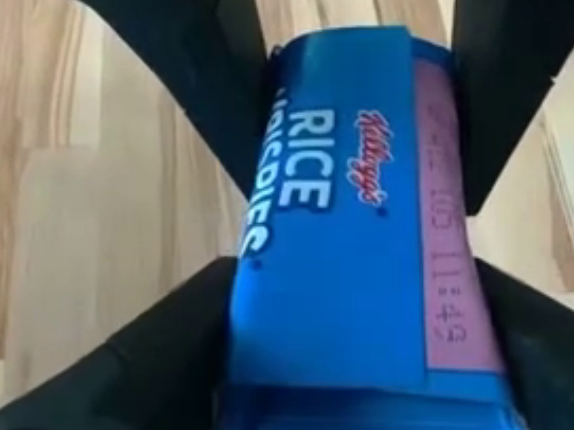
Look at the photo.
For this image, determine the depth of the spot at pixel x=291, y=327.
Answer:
8.3 cm.
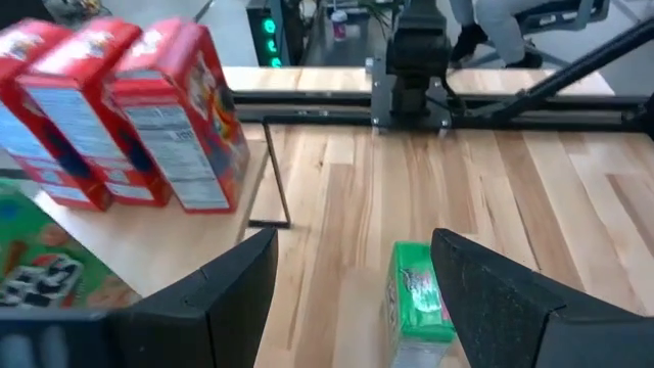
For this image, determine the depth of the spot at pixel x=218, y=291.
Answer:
6.5 cm.
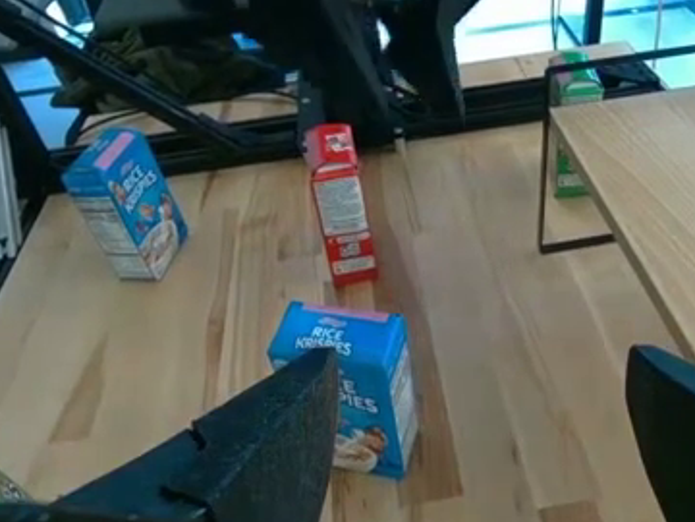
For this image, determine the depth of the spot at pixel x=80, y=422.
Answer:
51.6 cm.
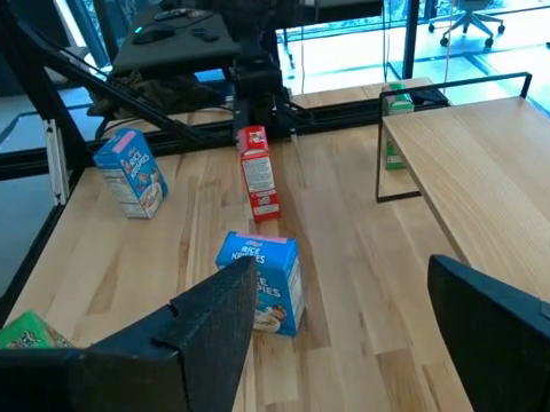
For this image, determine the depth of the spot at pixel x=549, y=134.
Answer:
40.2 cm.
